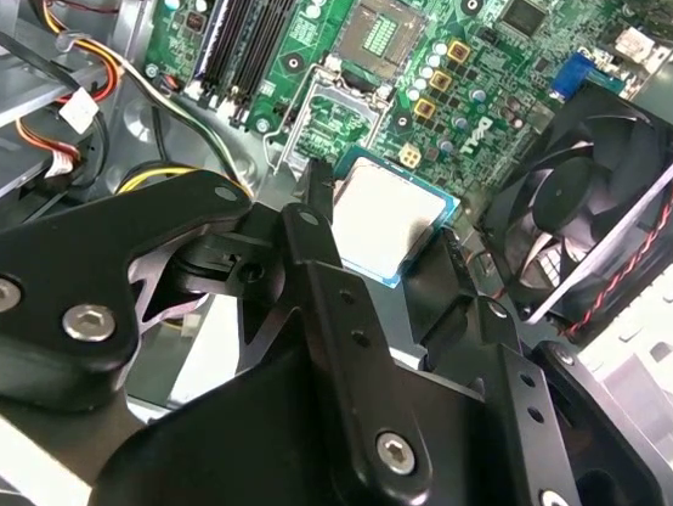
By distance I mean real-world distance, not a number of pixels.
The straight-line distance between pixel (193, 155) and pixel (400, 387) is 0.288 meters.
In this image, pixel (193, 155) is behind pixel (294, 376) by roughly 0.251 meters.
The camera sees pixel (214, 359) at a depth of 0.218 meters.
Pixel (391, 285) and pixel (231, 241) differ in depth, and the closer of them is pixel (231, 241).
